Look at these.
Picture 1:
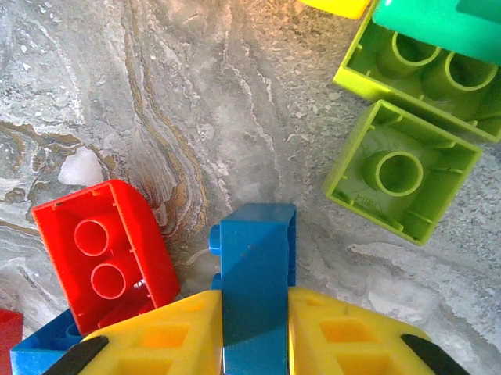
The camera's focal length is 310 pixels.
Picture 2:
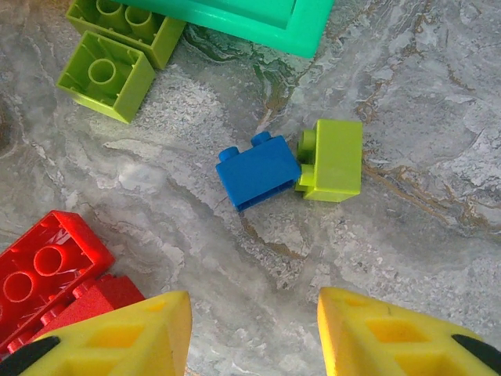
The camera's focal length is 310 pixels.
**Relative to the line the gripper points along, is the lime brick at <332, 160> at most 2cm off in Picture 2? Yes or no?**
no

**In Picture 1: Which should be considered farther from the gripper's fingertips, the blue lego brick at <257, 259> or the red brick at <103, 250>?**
red brick

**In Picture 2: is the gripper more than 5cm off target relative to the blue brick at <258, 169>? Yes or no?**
no

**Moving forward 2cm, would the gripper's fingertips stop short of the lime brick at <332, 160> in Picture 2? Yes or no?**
yes

